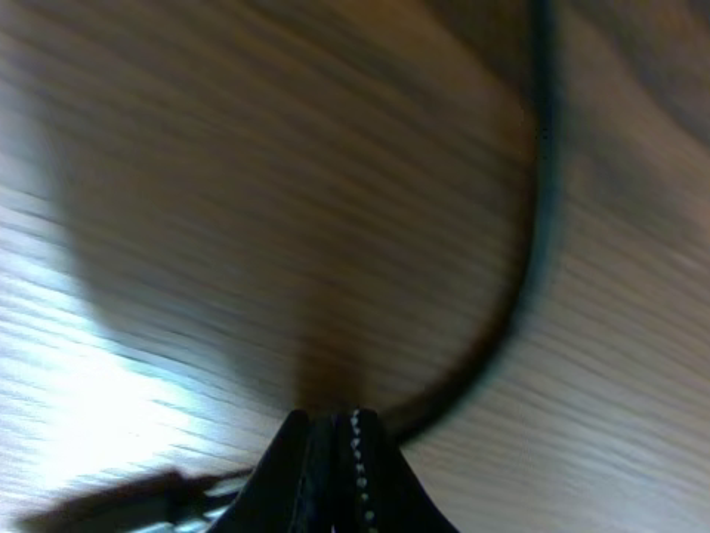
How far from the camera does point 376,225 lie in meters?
0.077

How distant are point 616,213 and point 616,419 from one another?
54 millimetres

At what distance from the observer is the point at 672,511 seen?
0.136 metres

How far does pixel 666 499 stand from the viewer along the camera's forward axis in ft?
0.435

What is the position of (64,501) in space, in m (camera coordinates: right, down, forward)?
(-0.063, 0.050, 0.100)

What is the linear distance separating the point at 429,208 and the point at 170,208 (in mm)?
40

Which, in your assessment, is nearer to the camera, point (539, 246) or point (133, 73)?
point (133, 73)

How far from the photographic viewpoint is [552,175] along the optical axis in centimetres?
7.8

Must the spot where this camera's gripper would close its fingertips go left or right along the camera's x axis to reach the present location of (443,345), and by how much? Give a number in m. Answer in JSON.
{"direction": "right", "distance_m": 0.022}

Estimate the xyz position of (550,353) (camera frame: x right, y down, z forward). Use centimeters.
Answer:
(3.9, 1.7, 9.8)

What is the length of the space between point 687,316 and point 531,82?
0.062m

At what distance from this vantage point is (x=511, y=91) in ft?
0.229

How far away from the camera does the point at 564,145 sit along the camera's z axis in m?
0.075

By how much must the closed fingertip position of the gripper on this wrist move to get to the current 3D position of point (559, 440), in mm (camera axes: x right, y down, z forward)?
(53, 6, 18)

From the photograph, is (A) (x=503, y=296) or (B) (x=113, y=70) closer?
(B) (x=113, y=70)

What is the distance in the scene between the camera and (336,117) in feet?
0.223

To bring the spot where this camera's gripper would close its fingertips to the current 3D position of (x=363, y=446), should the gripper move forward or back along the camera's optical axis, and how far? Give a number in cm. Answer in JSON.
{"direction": "back", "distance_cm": 1.9}

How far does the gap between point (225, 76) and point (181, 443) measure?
7.2cm

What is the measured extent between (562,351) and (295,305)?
0.055 meters

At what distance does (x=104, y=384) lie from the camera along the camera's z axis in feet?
0.280

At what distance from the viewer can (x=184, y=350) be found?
84mm

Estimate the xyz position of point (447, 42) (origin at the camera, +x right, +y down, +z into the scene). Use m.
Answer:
(0.012, -0.030, 0.065)

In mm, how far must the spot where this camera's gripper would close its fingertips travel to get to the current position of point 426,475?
32

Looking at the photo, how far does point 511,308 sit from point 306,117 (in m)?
0.051

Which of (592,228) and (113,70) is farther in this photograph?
(592,228)
